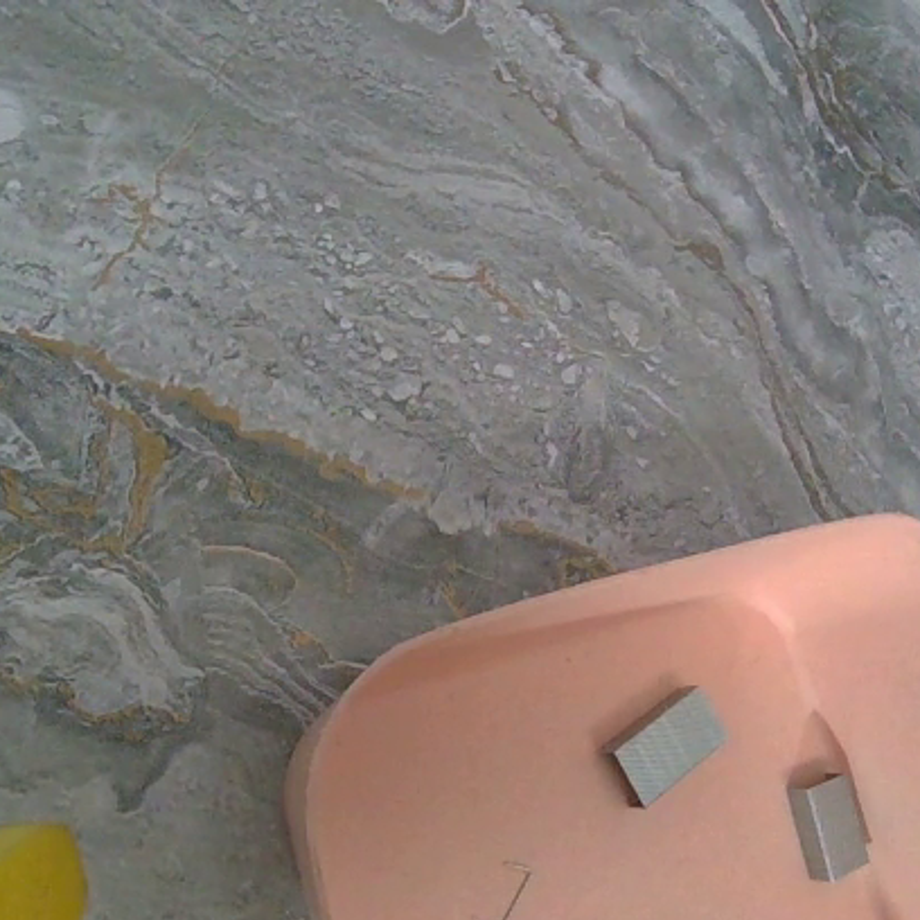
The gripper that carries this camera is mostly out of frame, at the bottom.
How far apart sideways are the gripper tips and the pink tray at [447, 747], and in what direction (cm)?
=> Left 1.2 centimetres
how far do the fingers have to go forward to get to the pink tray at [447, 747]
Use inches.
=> 2.2 inches
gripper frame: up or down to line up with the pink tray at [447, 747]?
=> Down
